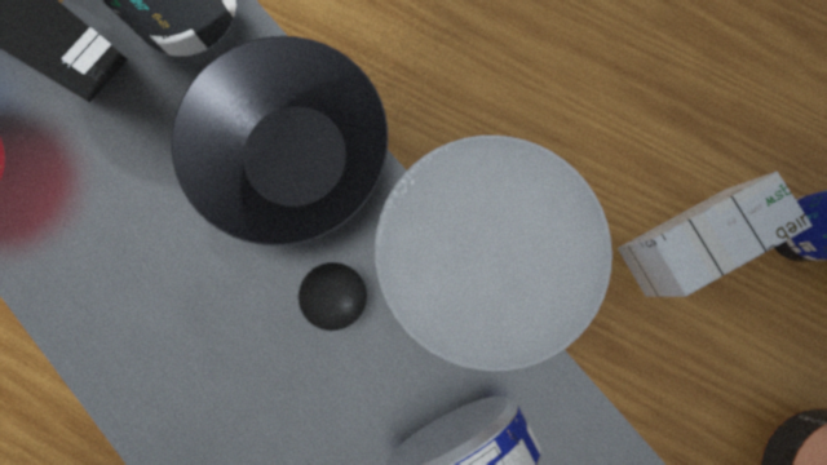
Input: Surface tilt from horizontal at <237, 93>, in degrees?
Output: 52
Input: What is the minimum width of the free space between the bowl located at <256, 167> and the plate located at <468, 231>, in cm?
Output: 1.9
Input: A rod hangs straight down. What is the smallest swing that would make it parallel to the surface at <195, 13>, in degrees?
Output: 0
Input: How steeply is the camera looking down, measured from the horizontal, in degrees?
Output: 82
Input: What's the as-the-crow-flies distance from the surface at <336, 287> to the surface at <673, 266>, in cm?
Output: 19.4
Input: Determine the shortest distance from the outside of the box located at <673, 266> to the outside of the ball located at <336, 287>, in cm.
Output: 16.9
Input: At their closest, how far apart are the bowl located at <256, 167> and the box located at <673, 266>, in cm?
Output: 16.2
